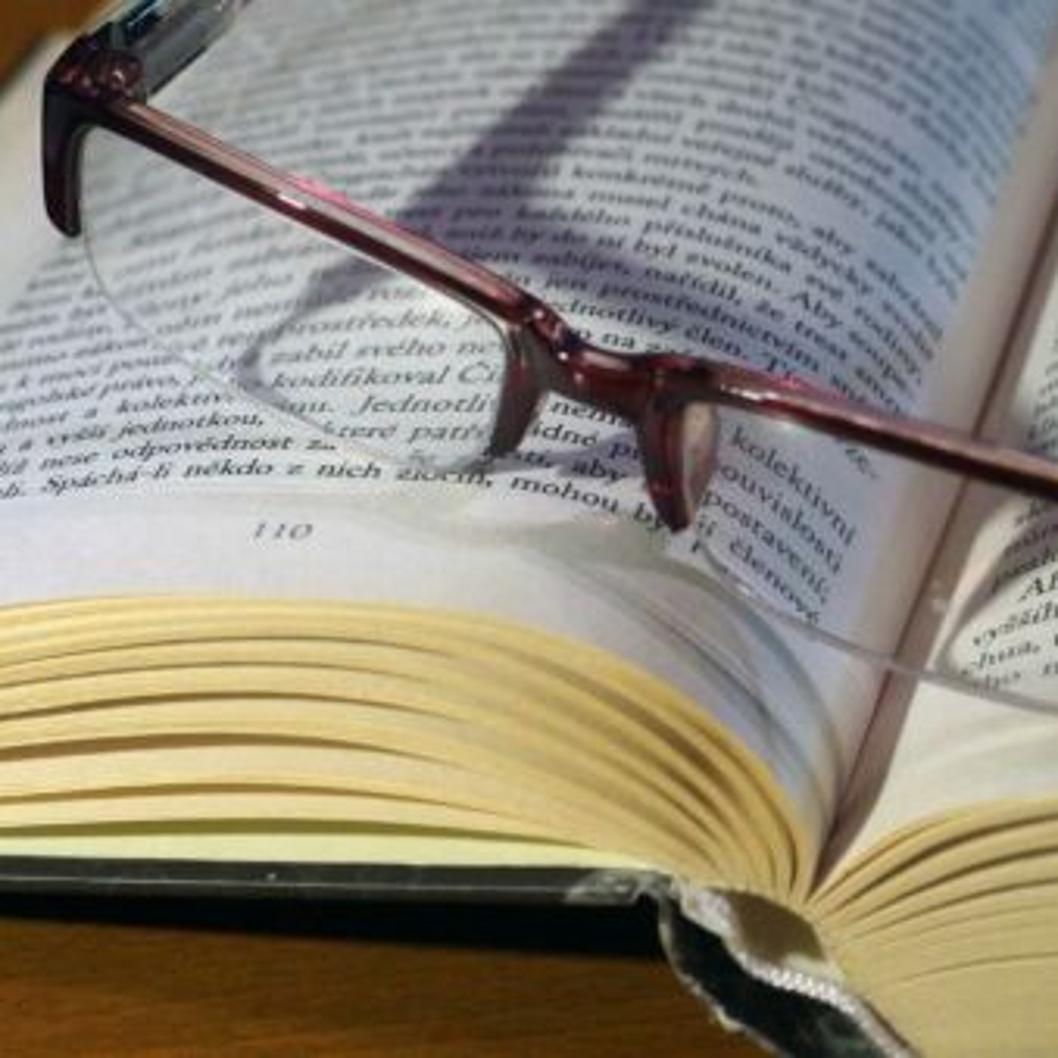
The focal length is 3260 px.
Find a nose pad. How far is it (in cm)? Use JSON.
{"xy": [697, 454], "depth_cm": 31.2}
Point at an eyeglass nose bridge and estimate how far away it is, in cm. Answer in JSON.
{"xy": [619, 397], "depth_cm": 31.5}
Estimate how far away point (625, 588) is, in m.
0.300
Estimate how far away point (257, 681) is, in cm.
29.4
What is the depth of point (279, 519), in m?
0.308
